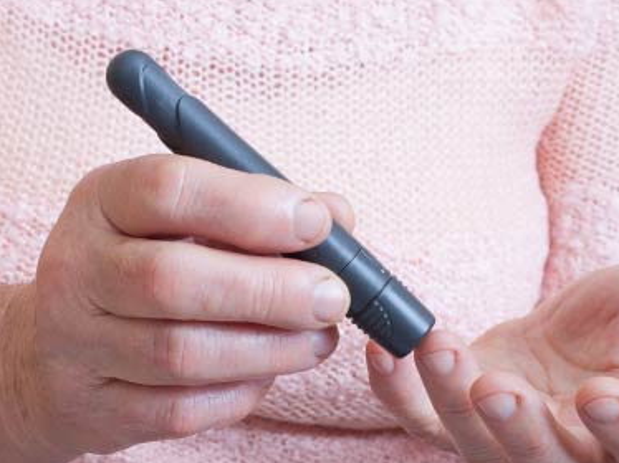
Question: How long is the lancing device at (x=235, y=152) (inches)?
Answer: Roughly 4.6 inches.

